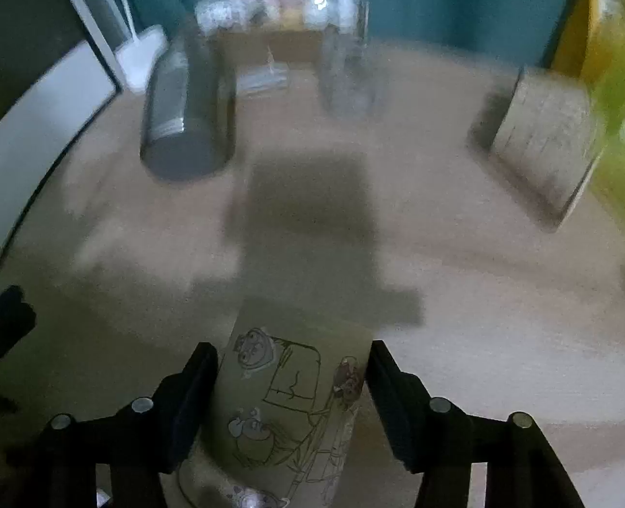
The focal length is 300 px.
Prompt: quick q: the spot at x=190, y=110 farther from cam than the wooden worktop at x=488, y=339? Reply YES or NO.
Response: YES.

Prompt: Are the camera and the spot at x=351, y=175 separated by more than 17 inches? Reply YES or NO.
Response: NO.

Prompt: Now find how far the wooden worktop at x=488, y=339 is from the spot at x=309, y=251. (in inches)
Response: 5.1

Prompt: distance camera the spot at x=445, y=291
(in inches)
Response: 6.9

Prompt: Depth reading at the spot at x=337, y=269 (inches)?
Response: 7.4

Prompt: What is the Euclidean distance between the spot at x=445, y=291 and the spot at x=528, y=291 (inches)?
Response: 2.6

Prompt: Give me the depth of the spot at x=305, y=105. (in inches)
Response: 10.8

